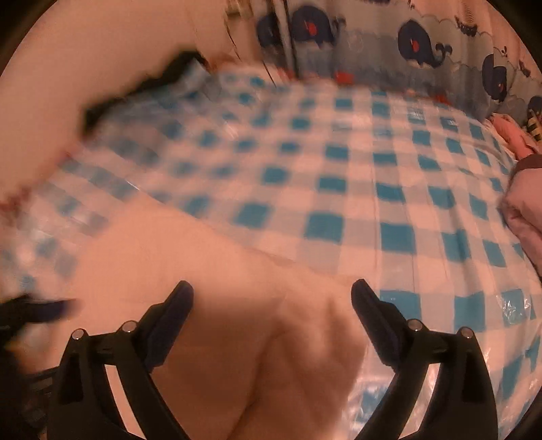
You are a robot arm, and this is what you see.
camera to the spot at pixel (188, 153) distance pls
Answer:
471 millimeters from the camera.
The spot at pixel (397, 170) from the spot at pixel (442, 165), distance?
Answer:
Best guess: 139 millimeters.
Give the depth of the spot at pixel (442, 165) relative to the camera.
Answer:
That's 346 millimeters.
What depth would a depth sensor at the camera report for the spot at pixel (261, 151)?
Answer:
About 453 millimeters.
